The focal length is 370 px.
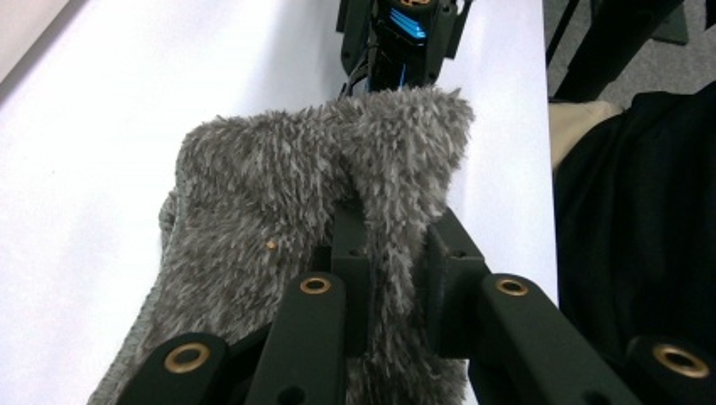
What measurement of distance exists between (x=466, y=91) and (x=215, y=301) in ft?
0.577

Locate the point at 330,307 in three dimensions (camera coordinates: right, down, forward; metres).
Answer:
(-0.005, 0.018, 0.064)

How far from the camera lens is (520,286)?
0.230ft

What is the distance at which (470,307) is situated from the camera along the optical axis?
7.6 centimetres

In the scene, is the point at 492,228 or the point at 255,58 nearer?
the point at 492,228

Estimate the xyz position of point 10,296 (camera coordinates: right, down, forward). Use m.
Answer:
(-0.153, 0.041, 0.161)

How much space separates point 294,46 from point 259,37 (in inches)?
0.84

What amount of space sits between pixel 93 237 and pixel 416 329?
0.535 feet

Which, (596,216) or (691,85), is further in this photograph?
(691,85)

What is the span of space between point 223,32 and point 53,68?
0.092m

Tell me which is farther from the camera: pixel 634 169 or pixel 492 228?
pixel 634 169

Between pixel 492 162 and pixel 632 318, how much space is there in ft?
0.526

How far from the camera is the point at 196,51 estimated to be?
0.680ft

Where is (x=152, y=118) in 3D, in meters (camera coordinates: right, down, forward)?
(-0.109, -0.044, 0.192)

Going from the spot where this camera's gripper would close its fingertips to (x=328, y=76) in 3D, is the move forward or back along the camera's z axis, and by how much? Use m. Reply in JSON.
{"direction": "forward", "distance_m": 0.095}

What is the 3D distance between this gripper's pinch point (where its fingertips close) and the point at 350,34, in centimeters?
9.2

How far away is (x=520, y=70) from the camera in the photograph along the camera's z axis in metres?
0.218

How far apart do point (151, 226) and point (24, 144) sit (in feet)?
0.263

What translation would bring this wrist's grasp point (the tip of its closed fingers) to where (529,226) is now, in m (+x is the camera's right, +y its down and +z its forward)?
(0.078, 0.005, 0.074)

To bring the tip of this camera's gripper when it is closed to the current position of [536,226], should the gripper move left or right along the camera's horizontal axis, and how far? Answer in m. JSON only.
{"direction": "right", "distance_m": 0.082}

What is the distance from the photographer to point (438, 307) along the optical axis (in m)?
0.077

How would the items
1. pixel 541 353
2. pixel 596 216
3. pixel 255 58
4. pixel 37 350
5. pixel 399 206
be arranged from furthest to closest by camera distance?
pixel 596 216 > pixel 255 58 > pixel 37 350 > pixel 399 206 > pixel 541 353

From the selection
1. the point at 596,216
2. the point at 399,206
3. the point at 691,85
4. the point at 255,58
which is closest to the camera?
the point at 399,206

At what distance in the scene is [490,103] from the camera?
0.209m

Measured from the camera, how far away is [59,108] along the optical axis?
7.48 inches

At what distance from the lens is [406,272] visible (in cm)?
8.4

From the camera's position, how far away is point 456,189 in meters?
0.191
